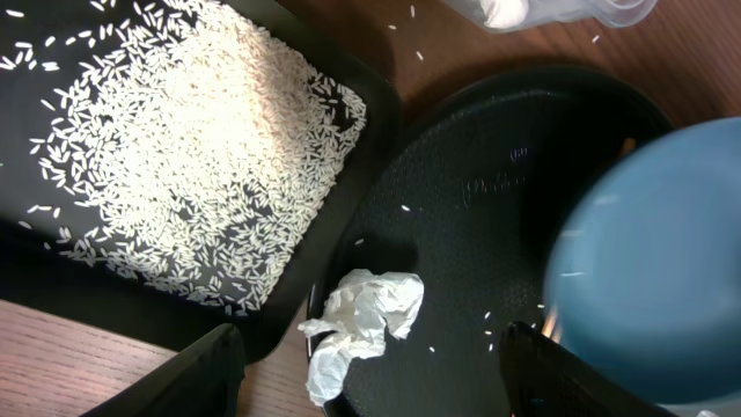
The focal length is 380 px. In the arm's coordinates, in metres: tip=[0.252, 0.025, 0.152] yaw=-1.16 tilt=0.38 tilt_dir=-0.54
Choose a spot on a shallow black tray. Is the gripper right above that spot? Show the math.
Shallow black tray: pixel (48, 284)
Spot straight below the gripper: (294, 205)
Error right in the picture ≈ -0.134 m
Error up in the picture ≈ -0.031 m
Picture right, in the arm's axes = (cos(yaw), sin(yaw)) = (cos(-1.16), sin(-1.16)) = (0.399, -0.917)
Picture up, in the arm's axes = (-sin(yaw), cos(yaw)) = (0.917, 0.399)
Move = error right * picture right + error up * picture up = -0.134 * (0.399, -0.917) + (-0.031) * (0.917, 0.399) = (-0.082, 0.111) m
Goal = tip + move = (0.252, 0.025) + (-0.082, 0.111) = (0.170, 0.136) m
Length of the move = sqrt((-0.082)^2 + 0.111^2) = 0.138 m
Lined up (within 0.02 m)? 0.138 >= 0.02, so no
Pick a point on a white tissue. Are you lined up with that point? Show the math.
White tissue: pixel (374, 301)
Spot straight below the gripper: (294, 205)
Error right in the picture ≈ 0.045 m
Error up in the picture ≈ -0.060 m
Picture right, in the arm's axes = (cos(yaw), sin(yaw)) = (cos(-1.16), sin(-1.16)) = (0.399, -0.917)
Picture up, in the arm's axes = (-sin(yaw), cos(yaw)) = (0.917, 0.399)
Move = error right * picture right + error up * picture up = 0.045 * (0.399, -0.917) + (-0.060) * (0.917, 0.399) = (-0.037, -0.065) m
Goal = tip + move = (0.252, 0.025) + (-0.037, -0.065) = (0.215, -0.040) m
Length of the move = sqrt((-0.037)^2 + (-0.065)^2) = 0.075 m
Lined up (within 0.02 m)? 0.075 >= 0.02, so no
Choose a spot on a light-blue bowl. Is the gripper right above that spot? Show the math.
Light-blue bowl: pixel (654, 305)
Spot straight below the gripper: (294, 205)
Error right in the picture ≈ 0.262 m
Error up in the picture ≈ -0.082 m
Picture right, in the arm's axes = (cos(yaw), sin(yaw)) = (cos(-1.16), sin(-1.16)) = (0.399, -0.917)
Picture up, in the arm's axes = (-sin(yaw), cos(yaw)) = (0.917, 0.399)
Move = error right * picture right + error up * picture up = 0.262 * (0.399, -0.917) + (-0.082) * (0.917, 0.399) = (0.029, -0.273) m
Goal = tip + move = (0.252, 0.025) + (0.029, -0.273) = (0.281, -0.248) m
Length of the move = sqrt(0.029^2 + (-0.273)^2) = 0.275 m
Lined up (within 0.02 m)? 0.275 >= 0.02, so no
